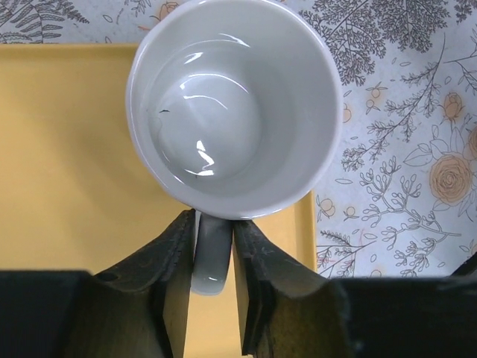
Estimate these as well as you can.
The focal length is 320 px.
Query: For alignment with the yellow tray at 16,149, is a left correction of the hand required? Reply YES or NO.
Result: YES
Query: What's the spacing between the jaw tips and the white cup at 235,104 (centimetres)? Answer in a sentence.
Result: Right now, the white cup at 235,104 is 5.7 cm from the gripper tips.
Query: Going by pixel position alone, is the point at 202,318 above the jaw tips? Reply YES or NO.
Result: NO.
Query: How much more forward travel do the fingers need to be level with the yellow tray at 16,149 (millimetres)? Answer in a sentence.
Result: Along the gripper's pointing direction, the yellow tray at 16,149 lies ahead of the fingertips by 57 mm.
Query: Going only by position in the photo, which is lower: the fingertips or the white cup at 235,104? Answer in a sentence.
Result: In the photo, the fingertips appear lower than the white cup at 235,104.
